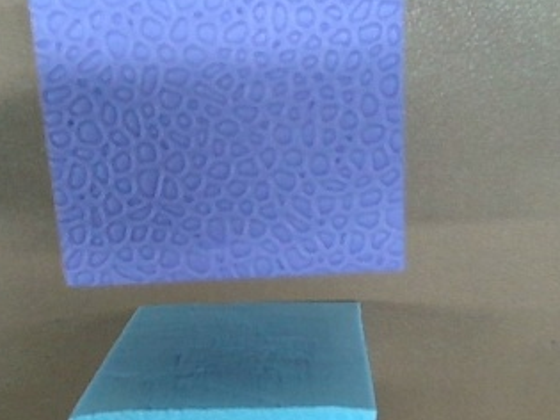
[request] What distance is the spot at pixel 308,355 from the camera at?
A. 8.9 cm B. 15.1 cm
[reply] B.
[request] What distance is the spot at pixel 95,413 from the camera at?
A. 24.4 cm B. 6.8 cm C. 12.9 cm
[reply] C.
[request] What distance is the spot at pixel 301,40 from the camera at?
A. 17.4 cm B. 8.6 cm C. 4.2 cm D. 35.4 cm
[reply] A.
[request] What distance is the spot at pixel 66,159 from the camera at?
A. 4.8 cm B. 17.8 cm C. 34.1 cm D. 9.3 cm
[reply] B.
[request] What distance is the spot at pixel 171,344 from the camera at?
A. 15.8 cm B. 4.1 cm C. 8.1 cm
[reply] A.
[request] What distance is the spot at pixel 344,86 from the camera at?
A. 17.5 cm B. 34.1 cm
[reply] A.
